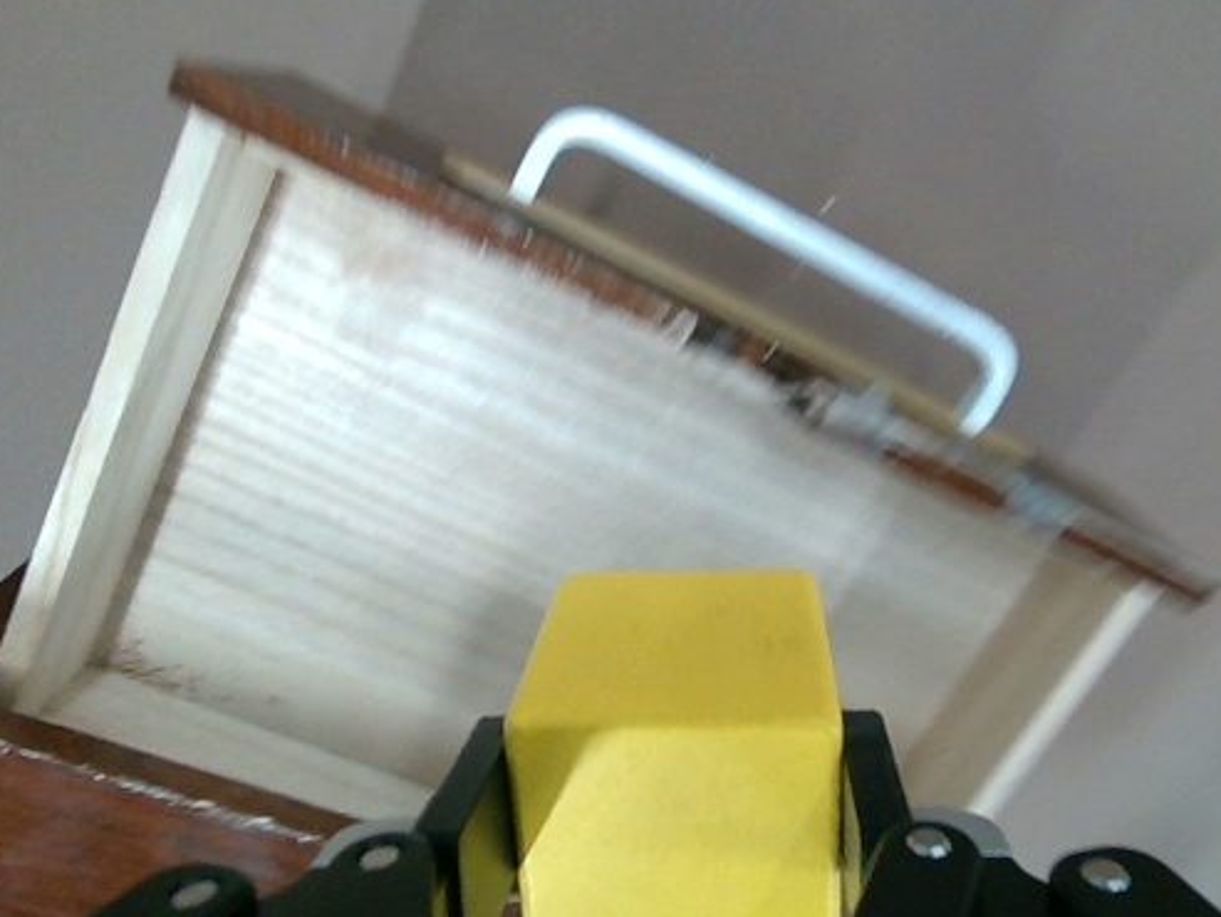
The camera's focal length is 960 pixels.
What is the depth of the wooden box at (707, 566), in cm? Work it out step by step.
True size ≈ 32.2 cm
Edge pixels: (97, 376), (1085, 685)
Size in the image = √((1085 − 97)² + (685 − 376)²) = 1035 px
Depth = focal length × true size / size in the image = 960 × 32.2 / 1035 = 29.9 cm
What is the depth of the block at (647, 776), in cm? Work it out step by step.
True size ≈ 4.7 cm
Edge pixels: (513, 776), (838, 776)
Size in the image = 838 − 513 = 325 px
Depth = focal length × true size / size in the image = 960 × 4.7 / 325 = 13.9 cm
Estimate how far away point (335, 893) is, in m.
0.11
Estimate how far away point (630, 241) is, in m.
0.42
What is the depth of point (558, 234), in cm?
26.1
